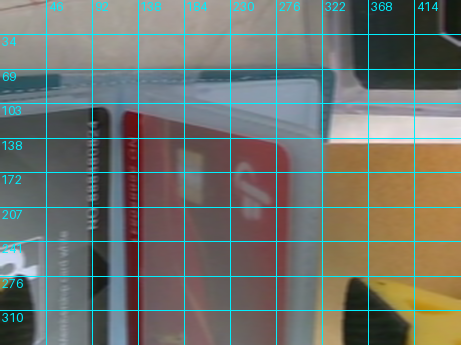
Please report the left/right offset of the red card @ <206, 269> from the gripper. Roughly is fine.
4 mm to the right.

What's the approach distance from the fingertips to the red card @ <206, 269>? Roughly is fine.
16 mm.

